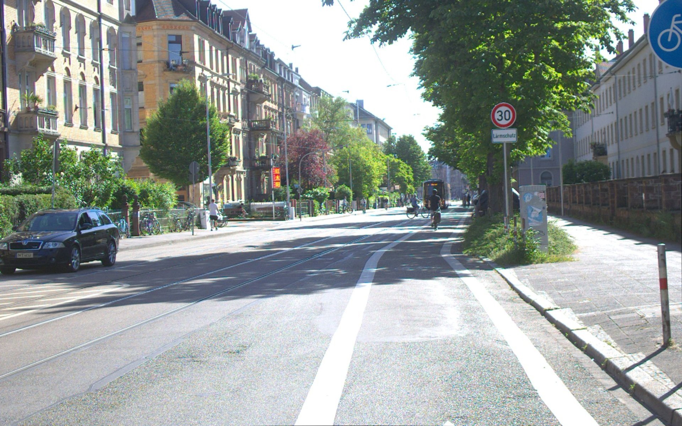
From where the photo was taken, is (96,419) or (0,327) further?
(0,327)

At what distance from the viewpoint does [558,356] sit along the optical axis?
1178 centimetres

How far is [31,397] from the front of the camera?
9.74m

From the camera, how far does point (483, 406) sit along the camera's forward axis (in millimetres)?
8981

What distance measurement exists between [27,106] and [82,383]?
159 ft

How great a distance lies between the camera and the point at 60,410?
9184 millimetres

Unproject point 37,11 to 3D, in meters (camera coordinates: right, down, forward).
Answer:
(-14.55, -9.45, 58.73)

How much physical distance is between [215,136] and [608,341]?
66.7m

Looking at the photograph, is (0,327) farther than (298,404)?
Yes

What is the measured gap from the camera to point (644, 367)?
34.0 ft

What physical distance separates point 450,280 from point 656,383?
11.2 m

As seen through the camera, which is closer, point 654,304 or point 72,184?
point 654,304

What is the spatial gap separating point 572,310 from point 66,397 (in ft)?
24.9

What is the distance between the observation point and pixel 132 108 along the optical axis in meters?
73.3

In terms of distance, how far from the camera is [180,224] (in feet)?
200

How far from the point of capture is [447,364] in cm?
1105

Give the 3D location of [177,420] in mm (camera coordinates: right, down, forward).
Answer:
(-1132, 1482, 8551)

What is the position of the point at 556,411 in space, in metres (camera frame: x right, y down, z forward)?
(1.59, 1.47, 8.88)

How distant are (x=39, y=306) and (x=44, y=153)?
3237cm

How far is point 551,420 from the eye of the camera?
8.46 metres

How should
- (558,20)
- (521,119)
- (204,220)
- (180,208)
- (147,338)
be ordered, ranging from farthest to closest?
(204,220) → (180,208) → (558,20) → (521,119) → (147,338)

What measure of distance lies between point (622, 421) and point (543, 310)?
25.3 feet

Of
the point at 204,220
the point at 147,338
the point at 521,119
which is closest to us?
the point at 147,338
